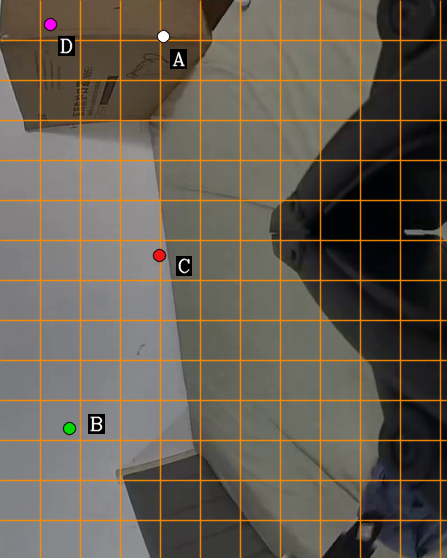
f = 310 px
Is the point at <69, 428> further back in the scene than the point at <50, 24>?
Yes
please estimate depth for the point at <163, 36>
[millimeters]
Approximately 563 mm
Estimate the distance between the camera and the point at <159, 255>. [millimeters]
Approximately 1237 mm
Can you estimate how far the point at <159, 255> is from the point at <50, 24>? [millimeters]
Approximately 919 mm
